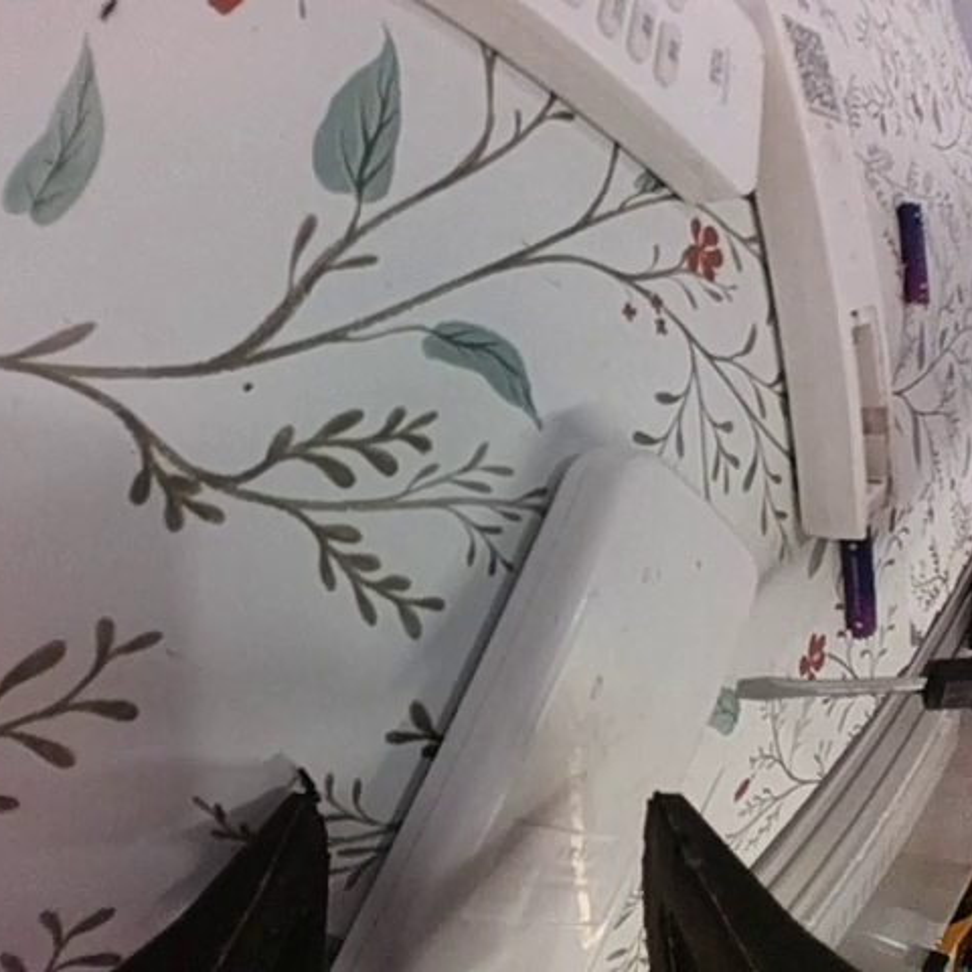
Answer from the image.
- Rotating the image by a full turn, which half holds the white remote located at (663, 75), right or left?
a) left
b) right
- b
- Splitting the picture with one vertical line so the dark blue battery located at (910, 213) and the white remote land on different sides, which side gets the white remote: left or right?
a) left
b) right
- a
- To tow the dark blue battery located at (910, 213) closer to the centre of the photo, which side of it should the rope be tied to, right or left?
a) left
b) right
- a
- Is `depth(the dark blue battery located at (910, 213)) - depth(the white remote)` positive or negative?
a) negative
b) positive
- b
